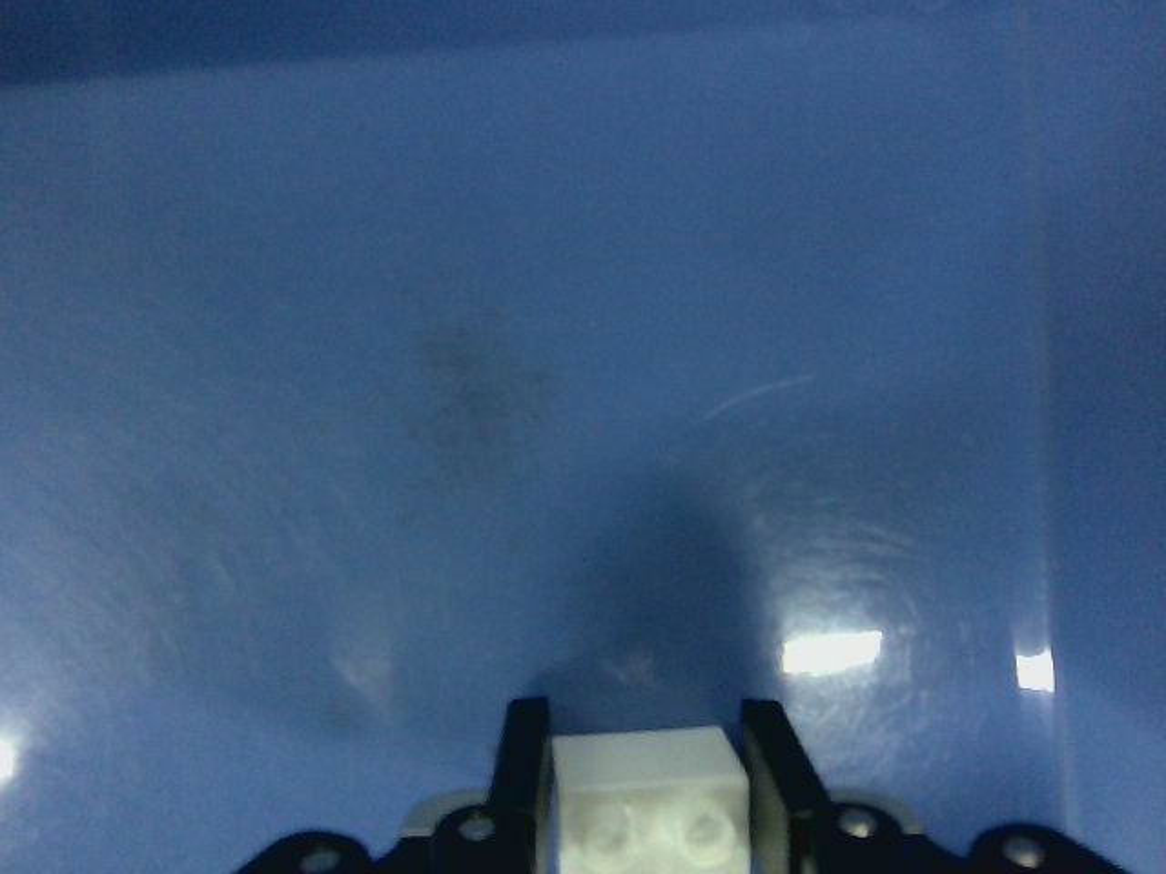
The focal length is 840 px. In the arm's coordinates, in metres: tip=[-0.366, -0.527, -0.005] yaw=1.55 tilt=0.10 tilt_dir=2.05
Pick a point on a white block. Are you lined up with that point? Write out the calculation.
White block: pixel (653, 802)
Where the gripper would land: (653, 743)
Offset right in the picture: about -0.003 m
Offset up in the picture: about -0.001 m
Picture right, in the arm's axes = (cos(yaw), sin(yaw)) = (cos(1.55), sin(1.55)) = (0.021, 1.000)
Picture up, in the arm's axes = (-sin(yaw), cos(yaw)) = (-1.000, 0.021)
Move = offset right * picture right + offset up * picture up = -0.003 * (0.021, 1.000) + (-0.001) * (-1.000, 0.021) = (0.001, -0.003) m
Target = tip + move = (-0.366, -0.527) + (0.001, -0.003) = (-0.365, -0.530) m
Distance to move = sqrt(0.001^2 + (-0.003)^2) = 0.003 m
Lined up (within 0.02 m)? 0.003 < 0.02, so yes
